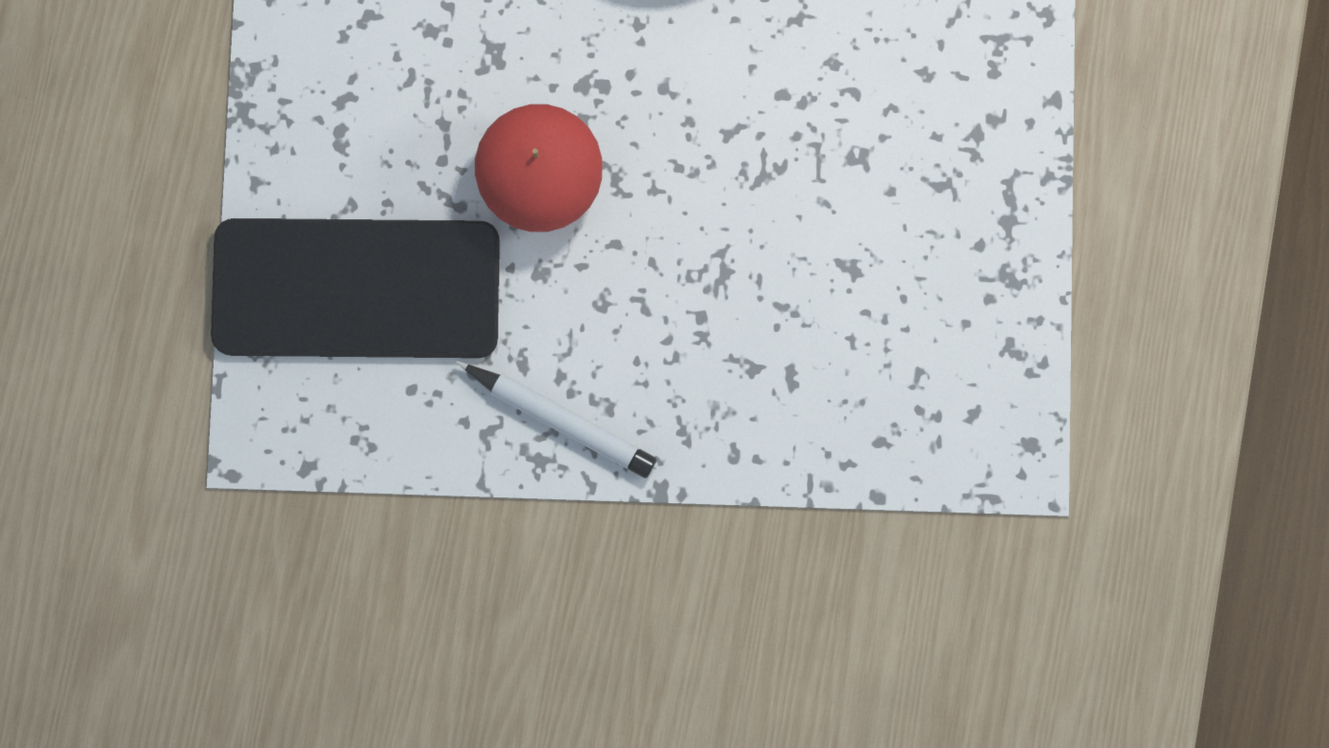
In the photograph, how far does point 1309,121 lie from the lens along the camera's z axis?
7.008 ft

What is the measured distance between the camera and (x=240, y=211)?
1.26 meters

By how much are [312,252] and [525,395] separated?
0.436 ft

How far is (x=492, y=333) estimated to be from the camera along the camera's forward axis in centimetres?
125.0

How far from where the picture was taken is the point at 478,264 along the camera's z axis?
4.115 feet

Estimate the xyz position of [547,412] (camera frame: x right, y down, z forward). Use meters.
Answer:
(-0.060, 0.020, 1.241)

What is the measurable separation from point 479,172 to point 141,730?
330mm

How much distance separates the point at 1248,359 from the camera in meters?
1.26

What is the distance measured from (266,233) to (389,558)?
0.586ft

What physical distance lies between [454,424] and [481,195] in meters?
0.12

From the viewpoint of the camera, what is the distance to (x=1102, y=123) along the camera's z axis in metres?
1.28

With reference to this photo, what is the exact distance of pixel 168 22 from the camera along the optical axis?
50.39 inches

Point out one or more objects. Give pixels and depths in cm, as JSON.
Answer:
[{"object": "phone", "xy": [355, 288], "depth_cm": 125.2}]

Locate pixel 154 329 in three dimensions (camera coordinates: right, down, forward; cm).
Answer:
(-26.3, -2.3, 126.0)

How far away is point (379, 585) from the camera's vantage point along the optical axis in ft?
4.08
